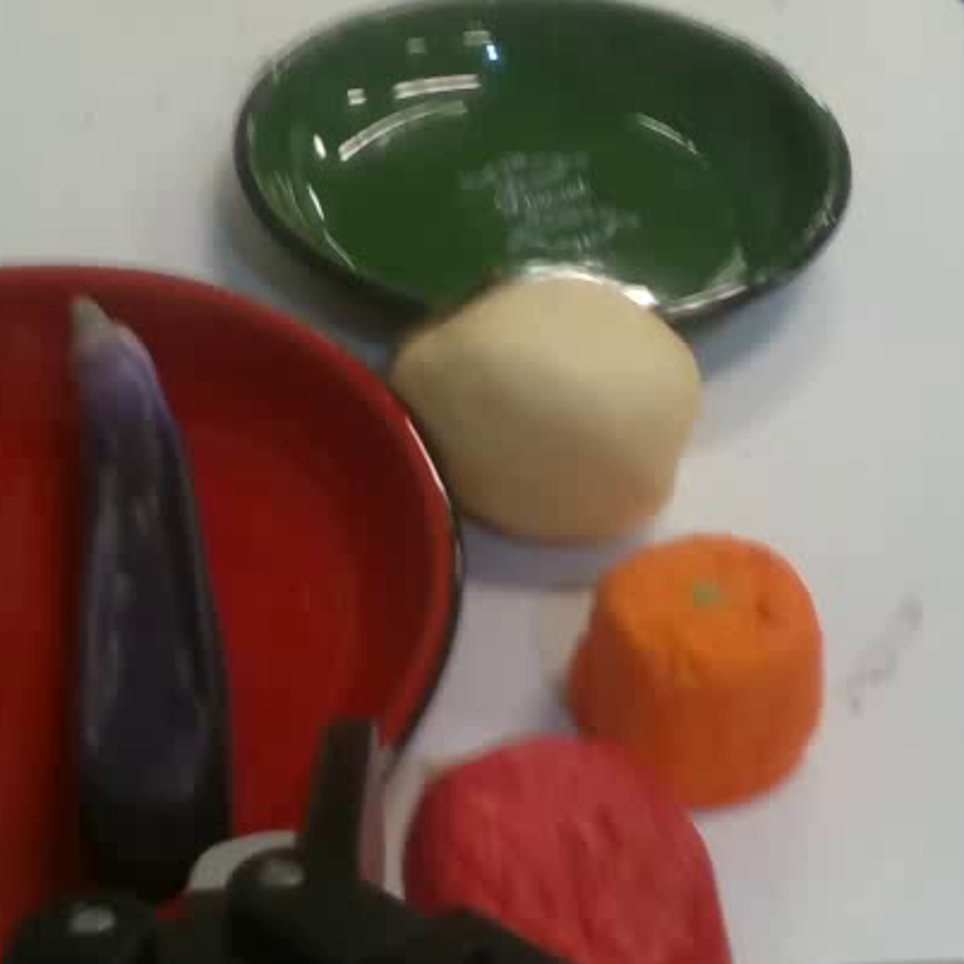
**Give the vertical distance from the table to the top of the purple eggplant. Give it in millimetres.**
39mm

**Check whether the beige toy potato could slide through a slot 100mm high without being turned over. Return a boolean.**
true

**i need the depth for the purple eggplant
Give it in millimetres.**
346mm

